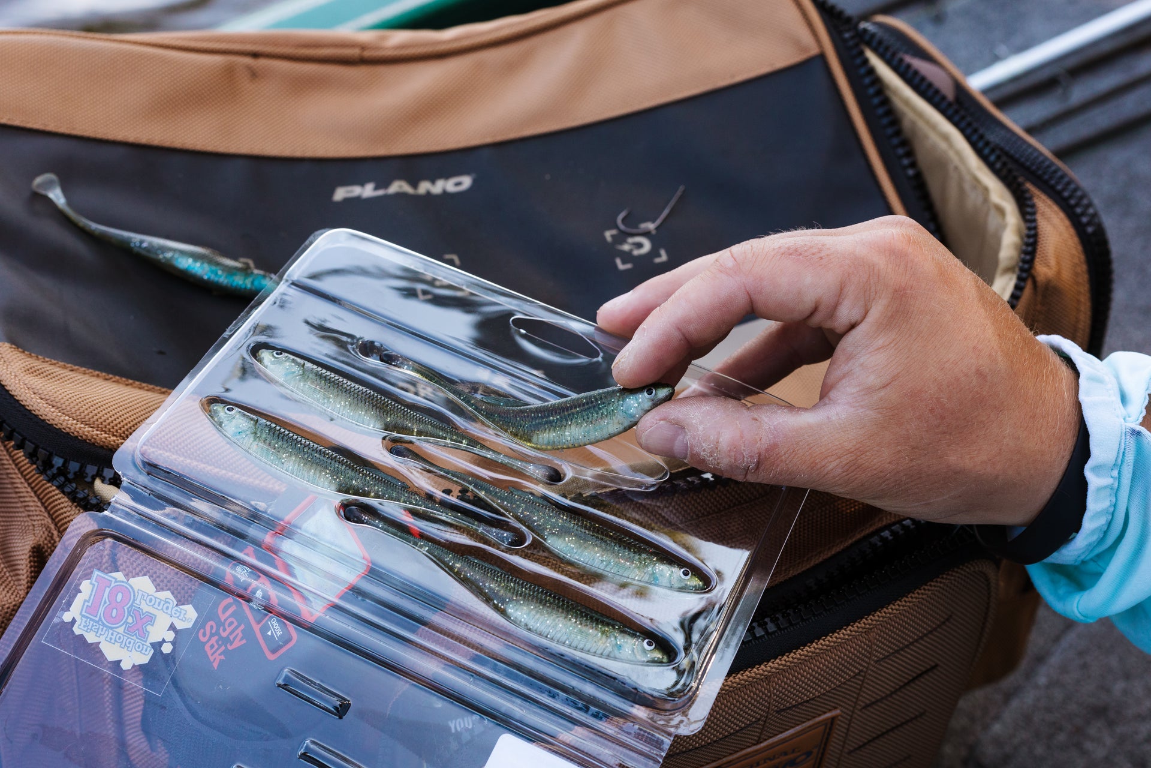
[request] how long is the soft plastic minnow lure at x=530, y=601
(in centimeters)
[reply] 11.0
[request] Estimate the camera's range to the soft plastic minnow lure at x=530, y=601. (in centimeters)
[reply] 36.8
